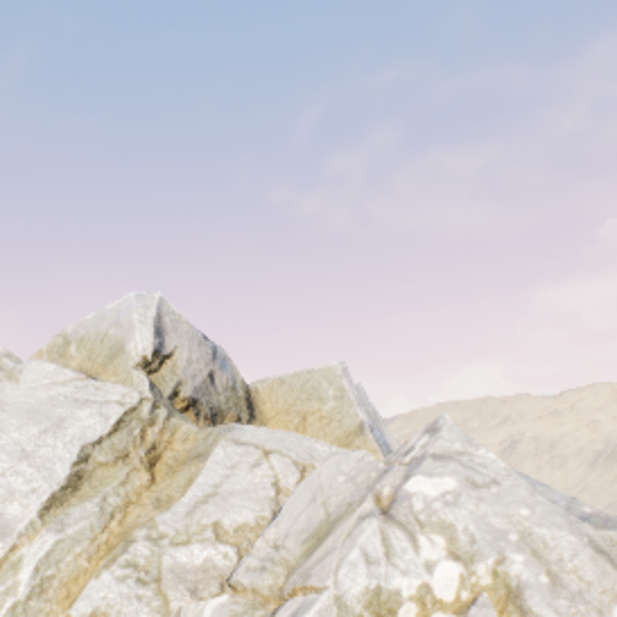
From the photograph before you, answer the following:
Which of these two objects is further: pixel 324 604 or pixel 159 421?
pixel 159 421

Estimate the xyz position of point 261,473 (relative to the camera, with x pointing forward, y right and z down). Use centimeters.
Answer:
(1511, -106, 361)

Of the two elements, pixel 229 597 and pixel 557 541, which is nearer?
pixel 557 541

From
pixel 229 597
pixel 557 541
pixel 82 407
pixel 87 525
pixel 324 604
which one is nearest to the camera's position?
pixel 324 604

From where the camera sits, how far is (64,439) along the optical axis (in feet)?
50.5

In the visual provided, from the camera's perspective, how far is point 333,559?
9664 millimetres

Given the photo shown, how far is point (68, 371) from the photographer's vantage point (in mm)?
17063

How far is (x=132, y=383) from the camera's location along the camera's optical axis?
56.3 feet

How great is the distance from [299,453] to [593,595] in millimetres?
7878

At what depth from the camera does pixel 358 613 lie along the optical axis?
28.8ft

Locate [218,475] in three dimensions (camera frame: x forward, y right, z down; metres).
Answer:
(15.02, -1.98, 3.66)

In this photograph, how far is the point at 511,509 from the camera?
10153 mm

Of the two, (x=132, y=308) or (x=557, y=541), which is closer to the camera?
(x=557, y=541)

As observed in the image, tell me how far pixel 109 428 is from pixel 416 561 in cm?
880

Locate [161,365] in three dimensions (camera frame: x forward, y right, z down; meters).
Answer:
(18.34, -3.85, 1.56)

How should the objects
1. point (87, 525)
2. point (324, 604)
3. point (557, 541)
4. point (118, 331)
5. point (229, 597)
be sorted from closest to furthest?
point (324, 604) → point (557, 541) → point (229, 597) → point (87, 525) → point (118, 331)

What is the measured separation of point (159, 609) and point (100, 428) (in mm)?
4654

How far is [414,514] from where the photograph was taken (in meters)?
10.3

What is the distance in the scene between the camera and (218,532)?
13.9m

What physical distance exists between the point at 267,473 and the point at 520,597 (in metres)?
7.27

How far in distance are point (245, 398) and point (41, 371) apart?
648cm

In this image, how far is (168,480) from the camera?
15.8 metres

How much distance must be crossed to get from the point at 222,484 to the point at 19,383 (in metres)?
5.74
